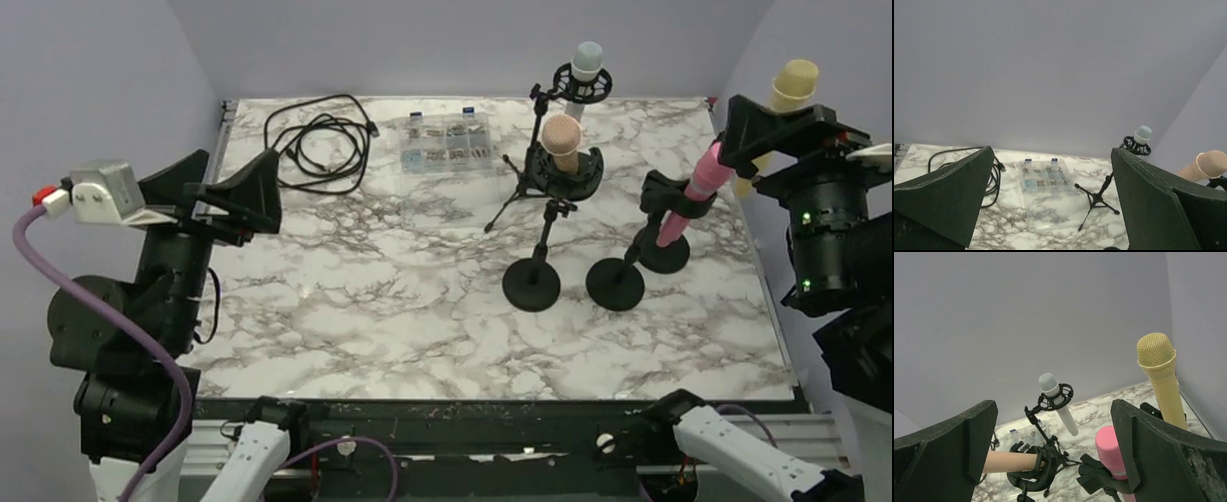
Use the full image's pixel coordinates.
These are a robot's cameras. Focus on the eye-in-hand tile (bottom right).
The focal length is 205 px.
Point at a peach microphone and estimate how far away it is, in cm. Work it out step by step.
Position in the image: (1006, 462)
Opposite edges: (1010, 452), (1010, 472)
Size in the image = 472 − 452 = 20 px
Actual size ≈ 3.5 cm
Depth = focal length × actual size ÷ size in the image = 205 × 3.5 ÷ 20 = 35.9 cm
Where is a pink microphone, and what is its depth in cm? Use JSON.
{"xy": [1110, 452], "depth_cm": 24.5}
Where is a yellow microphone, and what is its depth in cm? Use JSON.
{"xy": [1157, 372], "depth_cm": 27.3}
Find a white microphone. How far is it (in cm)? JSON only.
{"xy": [1050, 384], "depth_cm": 51.4}
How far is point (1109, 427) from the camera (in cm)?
27.3
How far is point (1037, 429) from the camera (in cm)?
84.5
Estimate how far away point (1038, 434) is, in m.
0.82
